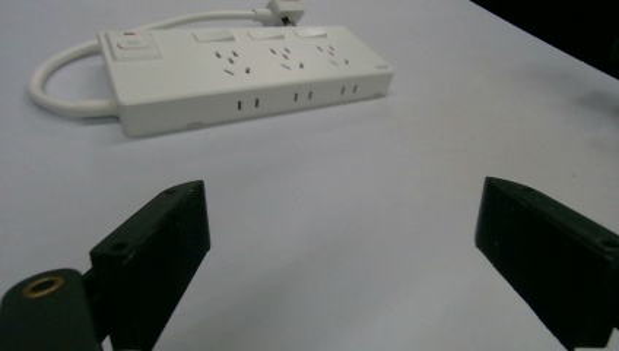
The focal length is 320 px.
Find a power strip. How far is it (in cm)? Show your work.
Pixel: (241, 69)
Edges: (31, 98), (363, 42)
Apparent span = sqrt((363 - 31)^2 + (98 - 42)^2) = 337 px
Real span: about 25.3 cm
Depth = focal length * real span / apparent span = 320 * 25.3 / 337 = 24.0 cm
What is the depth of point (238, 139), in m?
0.210
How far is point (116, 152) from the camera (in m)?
0.181
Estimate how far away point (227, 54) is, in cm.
23.1
